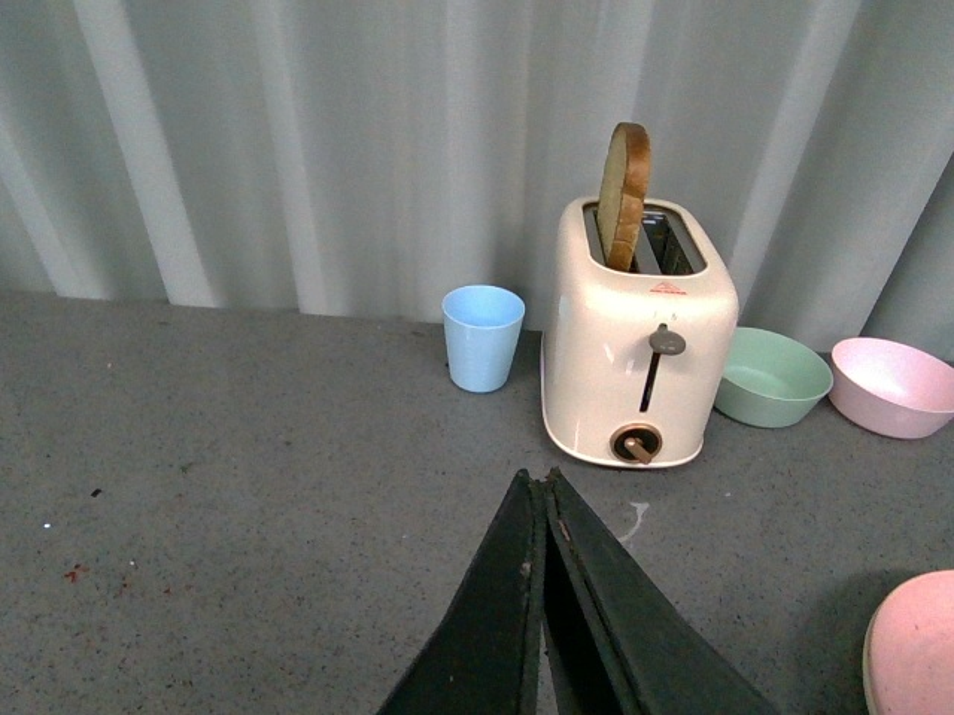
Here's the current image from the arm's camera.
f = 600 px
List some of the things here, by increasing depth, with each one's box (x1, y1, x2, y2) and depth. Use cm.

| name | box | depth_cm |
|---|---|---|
| pink plate | [863, 571, 954, 715] | 35.7 |
| cream toaster | [541, 198, 738, 468] | 42.7 |
| bread slice | [596, 122, 651, 271] | 44.3 |
| blue cup | [443, 285, 525, 393] | 60.6 |
| pink bowl | [829, 338, 954, 439] | 61.2 |
| green bowl | [716, 328, 833, 428] | 62.2 |

